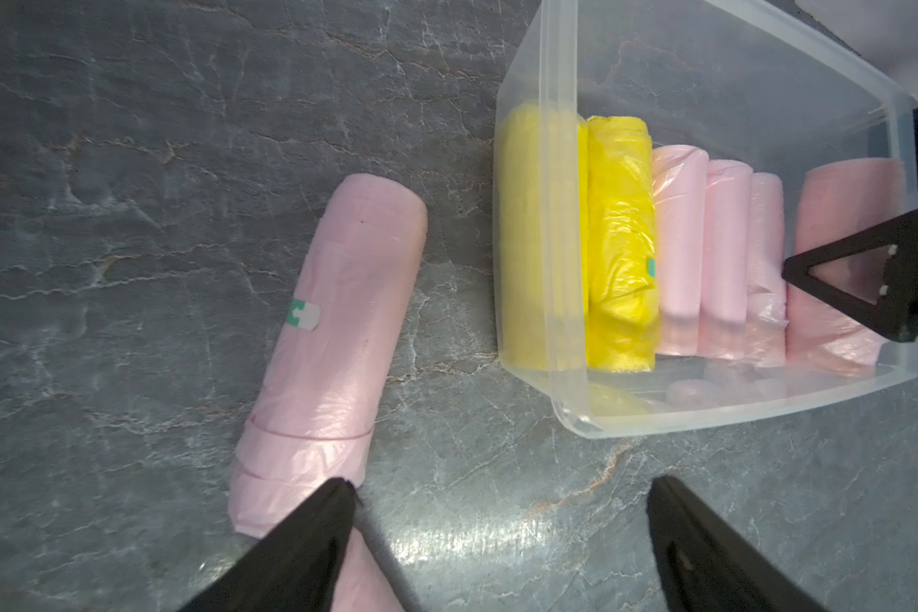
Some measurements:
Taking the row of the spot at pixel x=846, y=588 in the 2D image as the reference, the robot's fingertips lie above it.
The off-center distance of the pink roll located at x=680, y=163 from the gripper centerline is 11.8 cm right.
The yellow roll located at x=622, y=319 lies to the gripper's right.
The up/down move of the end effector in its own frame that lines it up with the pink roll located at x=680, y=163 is 6.2 cm up.
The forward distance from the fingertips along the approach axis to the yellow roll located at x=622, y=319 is 10.4 cm.
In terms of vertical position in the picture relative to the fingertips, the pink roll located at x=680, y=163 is further up.
